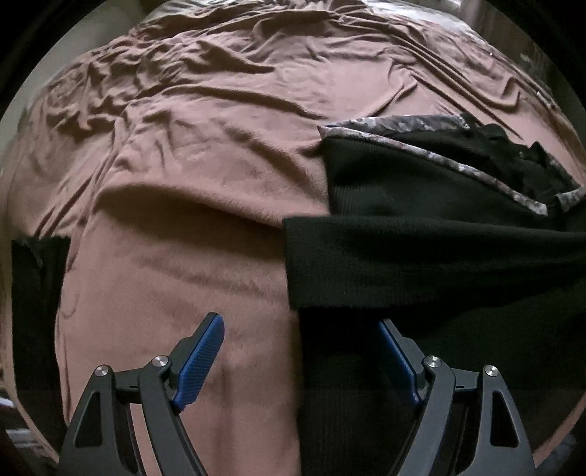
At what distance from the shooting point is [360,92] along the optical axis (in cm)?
19.7

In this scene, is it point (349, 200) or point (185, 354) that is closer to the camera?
point (185, 354)

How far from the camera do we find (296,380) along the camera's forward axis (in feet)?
0.364

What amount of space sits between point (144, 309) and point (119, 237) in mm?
73

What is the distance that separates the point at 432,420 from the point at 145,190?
213 millimetres

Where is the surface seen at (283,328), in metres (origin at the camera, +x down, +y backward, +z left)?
(0.042, -0.121, 0.006)

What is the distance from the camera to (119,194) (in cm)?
15.6

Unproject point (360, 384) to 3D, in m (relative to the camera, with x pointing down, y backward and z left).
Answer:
(0.071, -0.104, -0.036)

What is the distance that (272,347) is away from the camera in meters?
0.118

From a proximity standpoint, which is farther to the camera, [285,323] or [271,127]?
[271,127]

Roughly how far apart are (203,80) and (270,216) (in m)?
0.272

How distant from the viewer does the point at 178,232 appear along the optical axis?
0.145 meters

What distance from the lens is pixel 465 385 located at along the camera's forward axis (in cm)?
5.4

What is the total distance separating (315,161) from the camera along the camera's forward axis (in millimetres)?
156

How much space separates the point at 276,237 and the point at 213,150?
0.106 m

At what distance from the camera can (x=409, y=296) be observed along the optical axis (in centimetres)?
10.0

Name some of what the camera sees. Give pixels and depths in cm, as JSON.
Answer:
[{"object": "black garment", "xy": [421, 256], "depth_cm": 10.2}, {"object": "bed blanket", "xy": [205, 175], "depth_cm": 16.3}]
